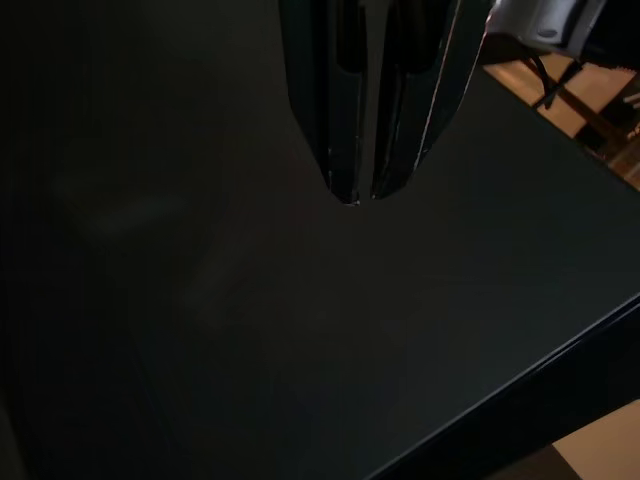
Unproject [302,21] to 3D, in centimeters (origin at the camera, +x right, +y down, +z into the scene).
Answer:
(-0.3, -3.5, 6.7)

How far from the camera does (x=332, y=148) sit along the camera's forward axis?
3.34 inches

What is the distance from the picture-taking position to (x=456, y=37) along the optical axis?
0.225 feet

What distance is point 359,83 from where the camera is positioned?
2.88 inches

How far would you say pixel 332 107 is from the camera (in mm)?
76

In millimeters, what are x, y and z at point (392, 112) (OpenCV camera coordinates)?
(14, -25, 81)

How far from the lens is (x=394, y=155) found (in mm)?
90

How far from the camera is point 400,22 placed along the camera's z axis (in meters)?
0.070

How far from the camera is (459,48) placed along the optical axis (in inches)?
2.76

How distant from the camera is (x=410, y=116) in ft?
0.264

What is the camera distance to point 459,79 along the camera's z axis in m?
0.075
